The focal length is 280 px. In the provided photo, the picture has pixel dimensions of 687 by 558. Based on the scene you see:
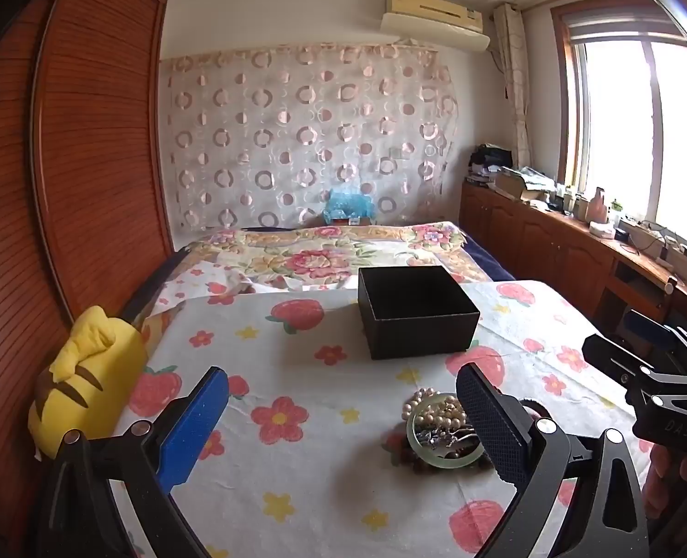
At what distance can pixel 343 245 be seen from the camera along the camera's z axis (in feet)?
4.50

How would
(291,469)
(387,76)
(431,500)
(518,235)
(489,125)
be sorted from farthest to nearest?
(489,125) > (387,76) > (518,235) > (291,469) > (431,500)

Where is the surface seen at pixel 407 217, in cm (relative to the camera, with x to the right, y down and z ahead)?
(51.5, -49.8, 222.0)

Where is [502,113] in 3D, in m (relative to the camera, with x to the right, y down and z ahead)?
(1.365, -1.439, 1.853)

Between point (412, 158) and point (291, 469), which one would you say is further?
point (412, 158)

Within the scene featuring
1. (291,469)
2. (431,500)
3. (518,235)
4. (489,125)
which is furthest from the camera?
(489,125)

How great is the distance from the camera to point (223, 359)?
1.013 ft

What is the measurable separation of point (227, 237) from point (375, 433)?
4.402ft

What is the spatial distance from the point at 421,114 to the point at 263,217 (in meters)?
1.48

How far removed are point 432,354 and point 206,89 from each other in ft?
7.47

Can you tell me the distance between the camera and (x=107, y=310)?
694 millimetres

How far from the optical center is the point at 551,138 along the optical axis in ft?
4.80

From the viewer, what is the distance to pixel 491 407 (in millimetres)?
76

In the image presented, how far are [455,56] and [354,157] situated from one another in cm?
128.7

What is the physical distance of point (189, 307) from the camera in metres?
0.41

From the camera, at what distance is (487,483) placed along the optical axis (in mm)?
169

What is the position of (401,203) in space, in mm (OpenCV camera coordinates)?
(466, -605, 2189)

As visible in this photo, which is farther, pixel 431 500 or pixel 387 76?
pixel 387 76

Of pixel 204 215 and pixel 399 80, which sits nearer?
pixel 399 80

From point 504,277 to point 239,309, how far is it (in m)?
1.09

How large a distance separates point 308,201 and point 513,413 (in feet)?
7.16

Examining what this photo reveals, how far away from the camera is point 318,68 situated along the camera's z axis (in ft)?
5.43

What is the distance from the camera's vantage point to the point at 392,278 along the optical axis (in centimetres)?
40.4
